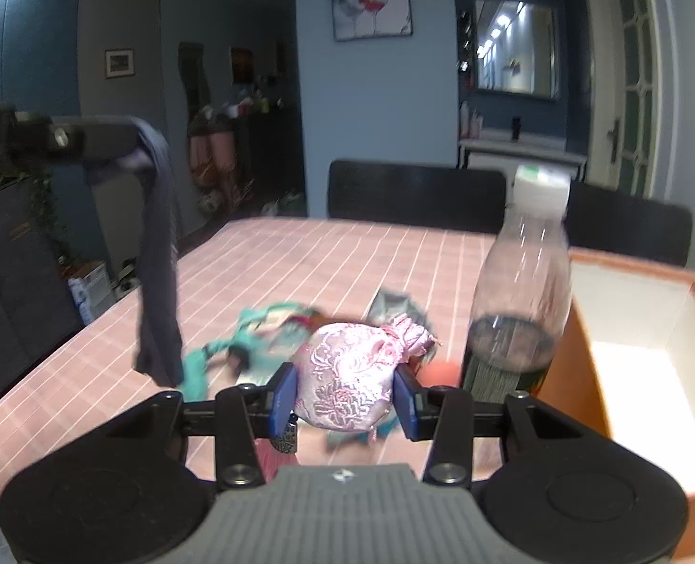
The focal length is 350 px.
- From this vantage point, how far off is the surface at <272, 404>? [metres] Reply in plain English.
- It's roughly 0.099 metres from the lens.
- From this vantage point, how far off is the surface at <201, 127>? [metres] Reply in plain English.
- It's roughly 2.733 metres from the lens.
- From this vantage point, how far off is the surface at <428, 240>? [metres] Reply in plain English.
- It's roughly 0.679 metres from the lens.
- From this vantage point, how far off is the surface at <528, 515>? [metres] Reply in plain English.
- It's roughly 0.041 metres from the lens.
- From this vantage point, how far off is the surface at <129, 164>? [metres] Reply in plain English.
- It's roughly 0.114 metres from the lens.
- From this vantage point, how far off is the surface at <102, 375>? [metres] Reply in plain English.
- It's roughly 0.353 metres from the lens.
